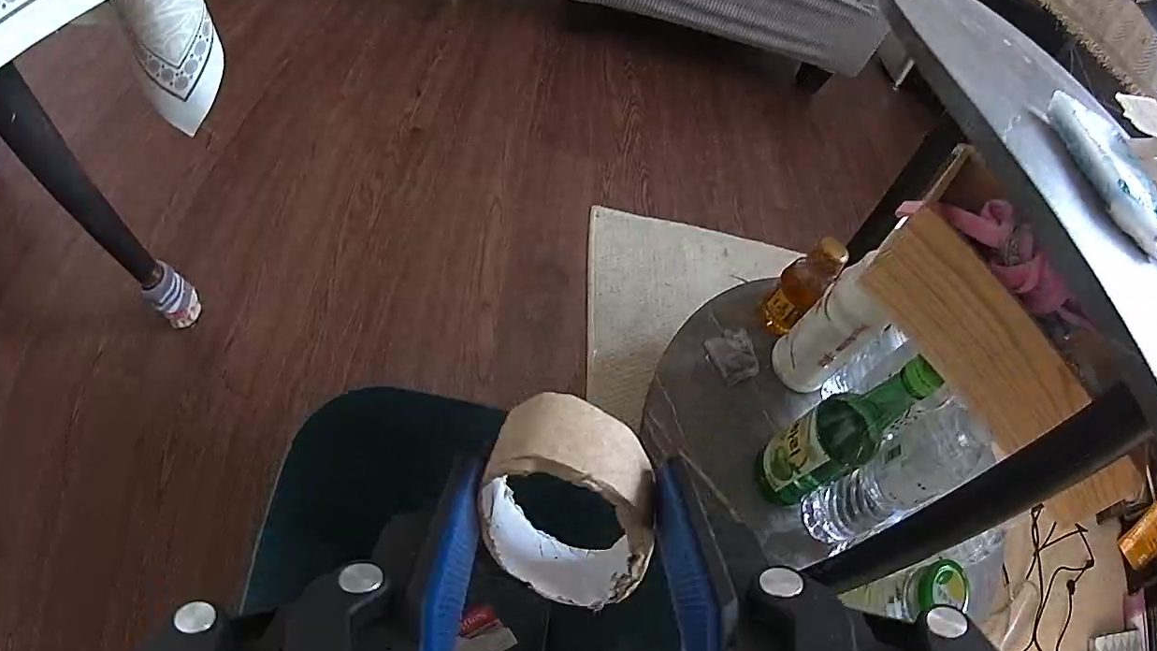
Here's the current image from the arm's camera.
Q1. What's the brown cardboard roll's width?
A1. about 0.036 metres

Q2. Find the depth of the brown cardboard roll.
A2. about 0.109 metres

